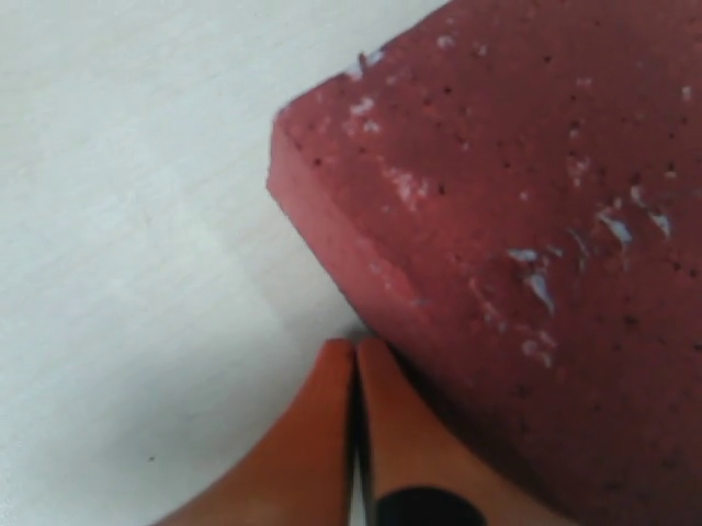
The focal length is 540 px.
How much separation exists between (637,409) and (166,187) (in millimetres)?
108

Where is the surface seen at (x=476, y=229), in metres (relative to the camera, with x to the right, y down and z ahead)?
(0.022, -0.002, 0.092)

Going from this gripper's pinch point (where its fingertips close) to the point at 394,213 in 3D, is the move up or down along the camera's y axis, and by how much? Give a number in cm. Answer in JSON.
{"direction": "up", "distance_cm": 3.6}

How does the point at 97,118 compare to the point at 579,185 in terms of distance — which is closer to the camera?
the point at 579,185

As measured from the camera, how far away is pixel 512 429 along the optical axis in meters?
0.092

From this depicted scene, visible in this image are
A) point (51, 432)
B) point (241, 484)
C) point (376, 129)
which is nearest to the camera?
point (241, 484)

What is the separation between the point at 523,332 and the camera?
0.298 ft

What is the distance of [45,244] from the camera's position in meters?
0.123

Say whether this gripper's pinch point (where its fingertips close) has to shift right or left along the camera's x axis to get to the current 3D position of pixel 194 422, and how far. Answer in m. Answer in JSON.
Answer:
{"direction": "left", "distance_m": 0.037}

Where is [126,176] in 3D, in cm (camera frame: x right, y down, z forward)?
(-5.2, -1.5, 12.8)

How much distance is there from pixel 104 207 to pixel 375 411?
8.1 cm

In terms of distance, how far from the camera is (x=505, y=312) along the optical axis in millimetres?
91

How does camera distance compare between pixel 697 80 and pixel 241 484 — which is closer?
pixel 241 484

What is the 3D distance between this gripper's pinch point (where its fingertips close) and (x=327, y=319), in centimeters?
1.8

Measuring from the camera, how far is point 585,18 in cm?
10.3

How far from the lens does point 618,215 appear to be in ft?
0.317

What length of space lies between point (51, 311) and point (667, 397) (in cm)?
12.4

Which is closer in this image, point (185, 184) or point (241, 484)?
point (241, 484)

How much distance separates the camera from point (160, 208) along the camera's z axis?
0.420ft

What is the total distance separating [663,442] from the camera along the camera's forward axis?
92 mm

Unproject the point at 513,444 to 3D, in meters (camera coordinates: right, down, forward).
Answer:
(0.028, 0.035, 0.092)

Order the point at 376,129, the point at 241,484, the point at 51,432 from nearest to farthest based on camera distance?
the point at 241,484 → the point at 376,129 → the point at 51,432

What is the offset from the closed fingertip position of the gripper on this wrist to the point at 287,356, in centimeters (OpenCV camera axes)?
(-1.6, -0.4, 0.9)

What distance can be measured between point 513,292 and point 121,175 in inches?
3.63

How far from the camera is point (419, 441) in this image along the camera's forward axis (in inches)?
3.02

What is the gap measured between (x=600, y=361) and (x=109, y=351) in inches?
3.99

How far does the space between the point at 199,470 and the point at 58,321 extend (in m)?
0.046
